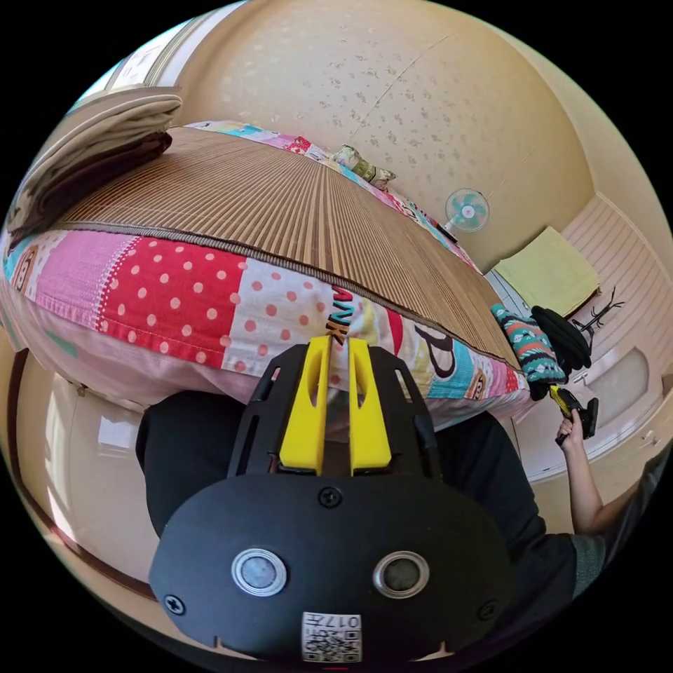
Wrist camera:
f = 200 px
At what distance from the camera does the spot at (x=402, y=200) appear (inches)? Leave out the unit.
65.3
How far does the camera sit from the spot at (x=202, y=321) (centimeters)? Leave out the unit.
16.3
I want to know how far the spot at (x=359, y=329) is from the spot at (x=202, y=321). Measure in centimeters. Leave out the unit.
17.9
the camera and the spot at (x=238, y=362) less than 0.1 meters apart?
No
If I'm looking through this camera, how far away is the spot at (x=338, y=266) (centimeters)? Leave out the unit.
29.4
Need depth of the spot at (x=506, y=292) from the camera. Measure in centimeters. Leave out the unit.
230.8
